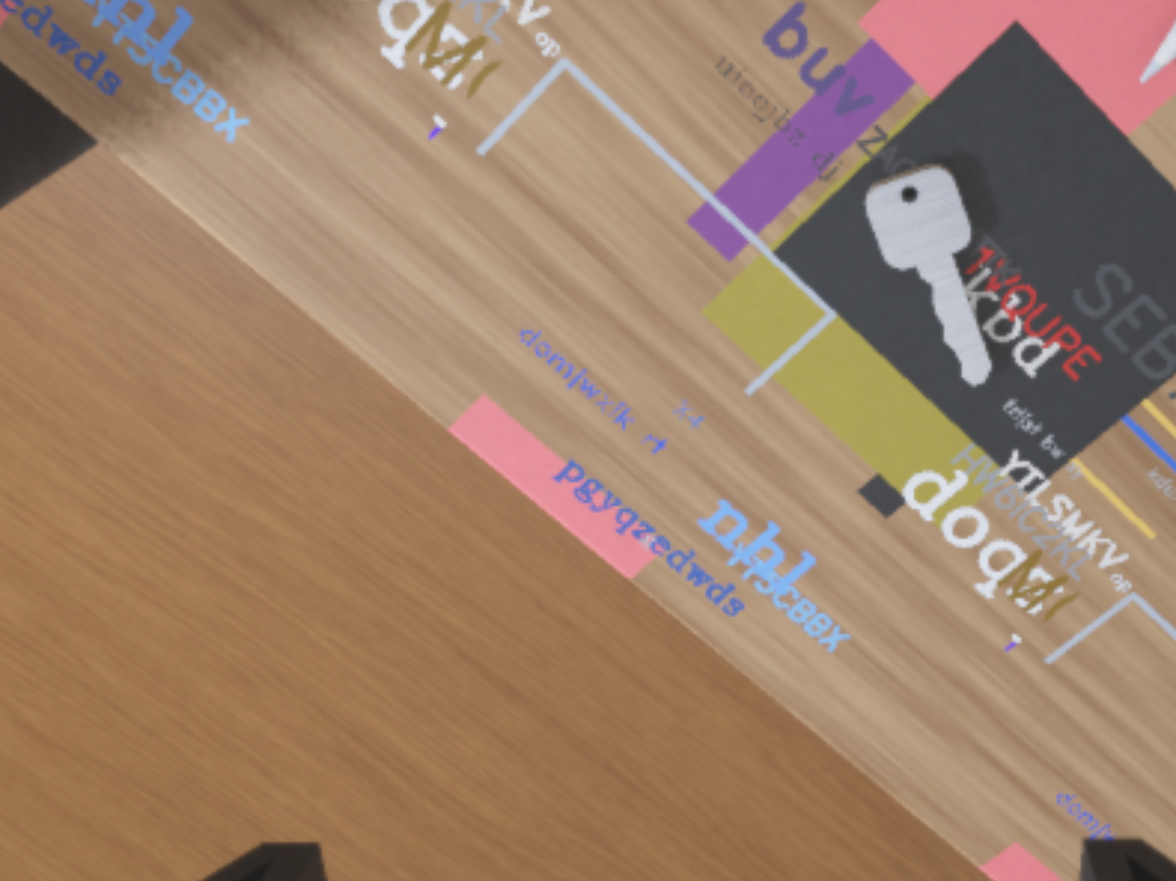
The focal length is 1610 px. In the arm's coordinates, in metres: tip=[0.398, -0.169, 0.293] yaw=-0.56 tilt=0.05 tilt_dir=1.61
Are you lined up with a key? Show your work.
Key: pixel (930, 248)
Where the gripper would land: (804, 86)
Gap right in the image ≈ 0.027 m
Gap up in the image ≈ -0.036 m
Image right, in the arm's axes = (cos(yaw), sin(yaw)) = (cos(-0.56), sin(-0.56)) = (0.847, -0.531)
Image up, in the arm's axes = (-sin(yaw), cos(yaw)) = (0.531, 0.847)
Move = gap right × image right + gap up × image up = 0.027 × (0.847, -0.531) + (-0.036) × (0.531, 0.847) = (0.004, -0.045) m
New position = tip + move = (0.398, -0.169) + (0.004, -0.045) = (0.402, -0.214) m
Distance to move = √(0.004² + (-0.045)²) = 0.045 m
Lined up (within 0.02 m)? 0.045 ≥ 0.02, so no
